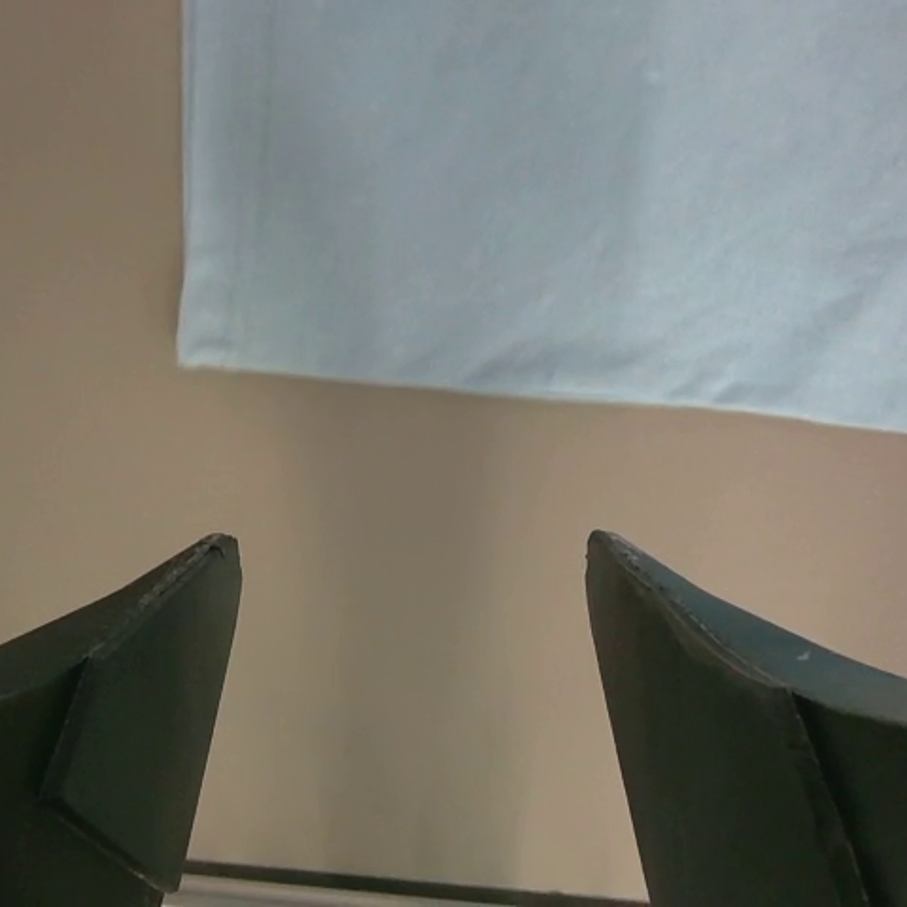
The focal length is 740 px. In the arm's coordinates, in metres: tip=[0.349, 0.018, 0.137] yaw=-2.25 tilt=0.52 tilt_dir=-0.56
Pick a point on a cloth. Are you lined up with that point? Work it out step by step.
Cloth: pixel (720, 203)
Spot straight below the gripper: (435, 394)
Gap right in the picture ≈ 0.087 m
Gap up in the picture ≈ 0.064 m
Picture right, in the arm's axes = (cos(yaw), sin(yaw)) = (cos(-2.25), sin(-2.25)) = (-0.628, -0.778)
Picture up, in the arm's axes = (-sin(yaw), cos(yaw)) = (0.778, -0.628)
Move = gap right × picture right + gap up × picture up = 0.087 × (-0.628, -0.778) + 0.064 × (0.778, -0.628) = (-0.005, -0.108) m
New position = tip + move = (0.349, 0.018) + (-0.005, -0.108) = (0.344, -0.090) m
Distance to move = √((-0.005)² + (-0.108)²) = 0.108 m
Lined up (within 0.02 m)? 0.108 ≥ 0.02, so no
